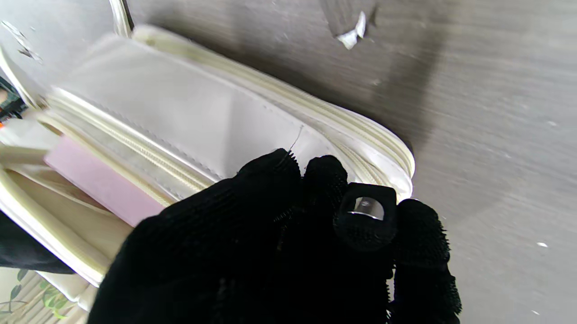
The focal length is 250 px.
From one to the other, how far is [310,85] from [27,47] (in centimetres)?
44.3

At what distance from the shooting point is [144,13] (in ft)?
0.542

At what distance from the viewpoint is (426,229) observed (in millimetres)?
97

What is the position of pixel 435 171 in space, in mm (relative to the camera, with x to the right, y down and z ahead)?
(91, -1, 145)

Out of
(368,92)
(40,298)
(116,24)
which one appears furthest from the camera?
(40,298)

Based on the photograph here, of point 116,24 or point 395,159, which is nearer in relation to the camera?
point 395,159

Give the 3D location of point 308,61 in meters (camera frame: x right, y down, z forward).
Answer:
(0.014, -0.059, 0.131)

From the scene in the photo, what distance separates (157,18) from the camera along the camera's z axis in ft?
0.535

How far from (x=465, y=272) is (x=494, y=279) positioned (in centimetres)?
2.1

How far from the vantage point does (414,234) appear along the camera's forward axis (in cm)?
9.6

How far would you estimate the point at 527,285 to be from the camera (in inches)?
7.39

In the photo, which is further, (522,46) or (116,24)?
(116,24)

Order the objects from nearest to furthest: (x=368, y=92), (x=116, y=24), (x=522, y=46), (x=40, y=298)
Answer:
(x=522, y=46) → (x=368, y=92) → (x=116, y=24) → (x=40, y=298)

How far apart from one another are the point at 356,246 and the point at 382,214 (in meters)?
0.015

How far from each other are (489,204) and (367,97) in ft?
0.321

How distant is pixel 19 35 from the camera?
1.038ft

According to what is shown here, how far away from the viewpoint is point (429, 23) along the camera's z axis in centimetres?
8.9

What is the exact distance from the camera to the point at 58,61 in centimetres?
32.1

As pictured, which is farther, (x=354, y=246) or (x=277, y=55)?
(x=277, y=55)

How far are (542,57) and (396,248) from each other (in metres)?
0.082

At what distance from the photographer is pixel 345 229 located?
92mm

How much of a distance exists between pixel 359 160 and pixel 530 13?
0.088 metres

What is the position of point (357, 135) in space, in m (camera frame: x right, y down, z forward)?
(0.043, -0.021, 0.140)
